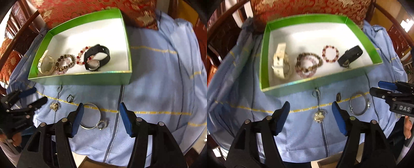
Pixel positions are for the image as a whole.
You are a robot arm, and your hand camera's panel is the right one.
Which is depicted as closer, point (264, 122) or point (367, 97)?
point (264, 122)

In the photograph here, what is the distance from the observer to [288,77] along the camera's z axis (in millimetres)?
184

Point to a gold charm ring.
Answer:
(319, 116)

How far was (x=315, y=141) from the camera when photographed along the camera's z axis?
0.470 ft

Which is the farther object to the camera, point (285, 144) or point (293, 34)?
point (293, 34)

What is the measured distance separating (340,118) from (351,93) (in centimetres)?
13.3

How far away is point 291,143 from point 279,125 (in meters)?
0.120

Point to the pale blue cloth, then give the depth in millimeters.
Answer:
[297,135], 148 millimeters

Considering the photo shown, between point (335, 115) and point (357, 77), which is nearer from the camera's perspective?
point (335, 115)

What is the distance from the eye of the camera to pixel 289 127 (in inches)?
6.08

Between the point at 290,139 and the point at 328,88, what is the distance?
15.3 cm

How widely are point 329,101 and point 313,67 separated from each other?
0.311ft

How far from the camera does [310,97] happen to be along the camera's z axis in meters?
0.179

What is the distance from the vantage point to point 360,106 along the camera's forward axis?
6.99 inches

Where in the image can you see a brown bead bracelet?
[309,63]

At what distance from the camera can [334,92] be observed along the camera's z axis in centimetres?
18.6

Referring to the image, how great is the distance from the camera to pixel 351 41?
0.223m

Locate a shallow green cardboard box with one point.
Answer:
(265, 54)

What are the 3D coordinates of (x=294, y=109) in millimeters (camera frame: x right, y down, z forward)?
(-36, 61, 168)

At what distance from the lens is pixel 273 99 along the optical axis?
0.544 feet

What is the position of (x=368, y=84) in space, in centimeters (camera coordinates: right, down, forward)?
(17.8, 0.7, 19.7)

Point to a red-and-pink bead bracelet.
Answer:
[330,53]

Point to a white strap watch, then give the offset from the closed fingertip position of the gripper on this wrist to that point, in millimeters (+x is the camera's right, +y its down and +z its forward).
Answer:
(281,62), offset (-51, -71, 0)
